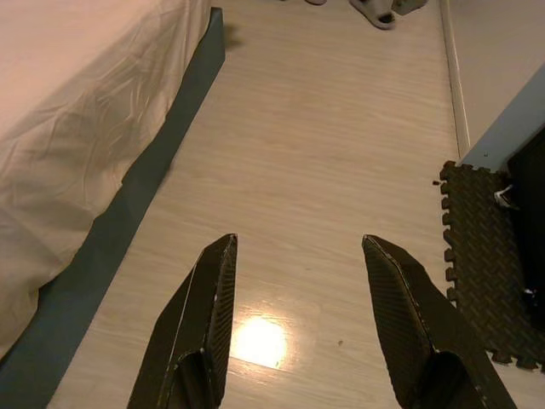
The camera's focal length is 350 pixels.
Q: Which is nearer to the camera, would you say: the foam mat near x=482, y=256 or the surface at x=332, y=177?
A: The foam mat near x=482, y=256.
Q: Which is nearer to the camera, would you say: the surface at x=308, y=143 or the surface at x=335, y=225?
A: The surface at x=335, y=225.
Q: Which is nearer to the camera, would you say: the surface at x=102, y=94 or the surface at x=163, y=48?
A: The surface at x=102, y=94.
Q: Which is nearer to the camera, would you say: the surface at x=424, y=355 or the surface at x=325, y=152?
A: The surface at x=424, y=355.
